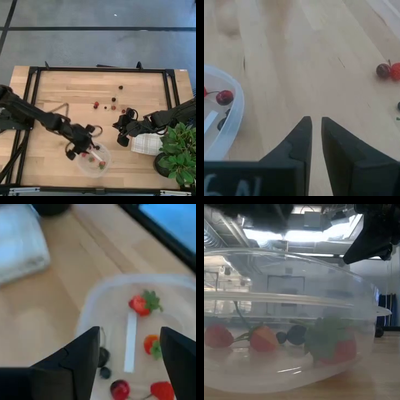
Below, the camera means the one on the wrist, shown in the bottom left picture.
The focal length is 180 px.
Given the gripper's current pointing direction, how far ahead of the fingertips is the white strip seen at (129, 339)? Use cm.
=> Roughly 11.0 cm ahead of the tips.
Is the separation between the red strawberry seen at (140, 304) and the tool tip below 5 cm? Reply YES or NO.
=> NO
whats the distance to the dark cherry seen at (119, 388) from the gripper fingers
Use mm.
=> Something like 118 mm.
